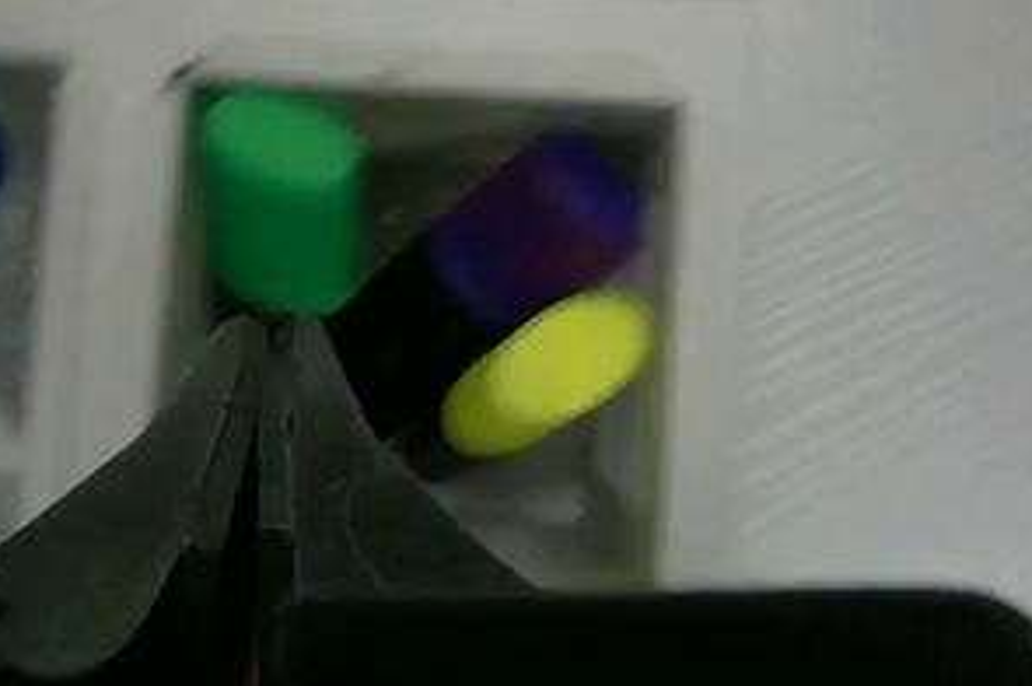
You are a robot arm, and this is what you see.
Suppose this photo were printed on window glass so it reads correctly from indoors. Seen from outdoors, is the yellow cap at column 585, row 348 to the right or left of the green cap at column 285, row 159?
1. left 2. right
1

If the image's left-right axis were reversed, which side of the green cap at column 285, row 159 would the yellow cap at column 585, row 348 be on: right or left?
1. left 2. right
1

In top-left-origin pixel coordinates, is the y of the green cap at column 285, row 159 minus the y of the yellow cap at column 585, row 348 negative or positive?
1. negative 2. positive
1

